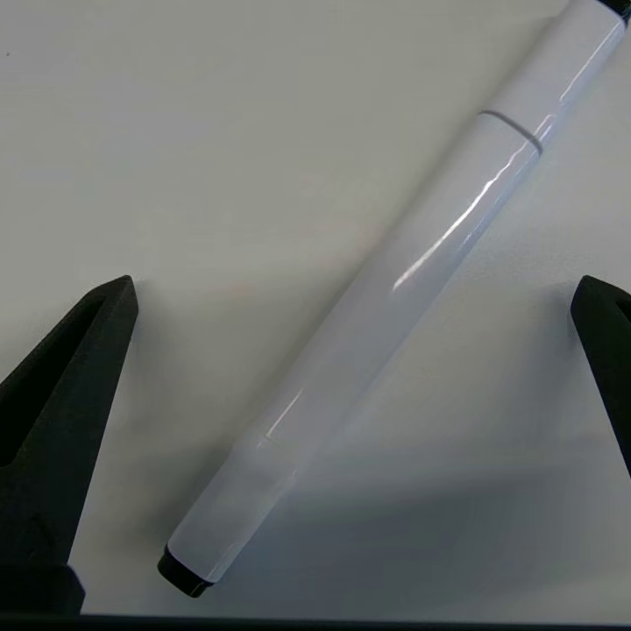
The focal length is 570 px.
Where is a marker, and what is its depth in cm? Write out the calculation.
Position in the image: (406, 272)
Opposite edges: (364, 265), (424, 309)
Apparent size = sqrt((424 - 364)**2 + (309 - 265)**2) = 74 px
Actual size ~ 1.6 cm
Distance from the camera = focal length * actual size / apparent size = 570 * 1.6 / 74 = 12.3 cm
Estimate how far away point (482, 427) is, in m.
0.122
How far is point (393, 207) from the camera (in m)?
0.126
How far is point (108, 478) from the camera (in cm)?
12.8
